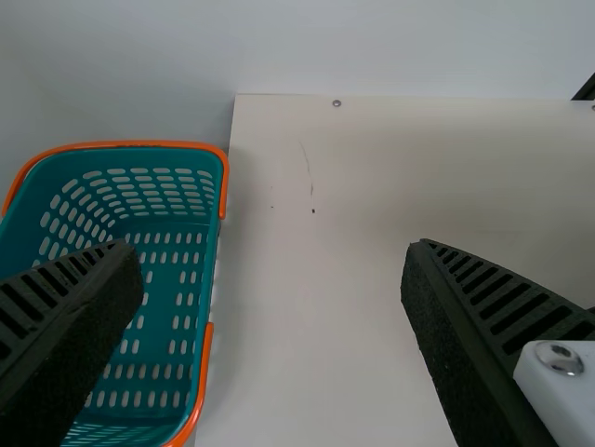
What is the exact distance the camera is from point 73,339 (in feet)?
0.255

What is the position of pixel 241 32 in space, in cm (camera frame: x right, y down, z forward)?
(-7.9, -26.0, 50.6)

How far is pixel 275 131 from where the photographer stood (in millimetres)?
567

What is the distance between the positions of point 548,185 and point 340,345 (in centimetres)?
38.9

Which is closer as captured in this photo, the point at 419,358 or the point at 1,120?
the point at 419,358

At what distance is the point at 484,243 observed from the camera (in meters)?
0.483

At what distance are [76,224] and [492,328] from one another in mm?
589

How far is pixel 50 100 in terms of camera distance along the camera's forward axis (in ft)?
1.991

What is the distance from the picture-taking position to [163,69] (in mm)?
558

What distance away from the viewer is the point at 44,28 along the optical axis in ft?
1.641

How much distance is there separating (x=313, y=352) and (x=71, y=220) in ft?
1.298

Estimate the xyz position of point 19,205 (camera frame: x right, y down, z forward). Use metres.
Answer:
(-0.336, -0.015, 0.435)

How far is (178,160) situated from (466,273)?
1.564ft

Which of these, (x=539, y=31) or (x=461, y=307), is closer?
(x=461, y=307)

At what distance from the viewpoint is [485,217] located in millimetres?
502

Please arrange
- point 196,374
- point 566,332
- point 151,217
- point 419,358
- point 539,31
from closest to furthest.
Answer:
point 566,332
point 196,374
point 419,358
point 539,31
point 151,217

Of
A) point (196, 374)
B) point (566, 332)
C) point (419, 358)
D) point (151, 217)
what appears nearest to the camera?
point (566, 332)

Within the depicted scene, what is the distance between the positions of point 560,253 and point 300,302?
1.153ft

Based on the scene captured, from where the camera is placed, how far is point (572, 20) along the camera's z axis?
494mm

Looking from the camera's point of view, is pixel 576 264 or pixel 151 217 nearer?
pixel 576 264

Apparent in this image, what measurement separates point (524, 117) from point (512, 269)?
10.95 inches

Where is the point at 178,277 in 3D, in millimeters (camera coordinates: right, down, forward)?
(-196, 98, 599)

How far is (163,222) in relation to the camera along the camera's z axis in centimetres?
64.3
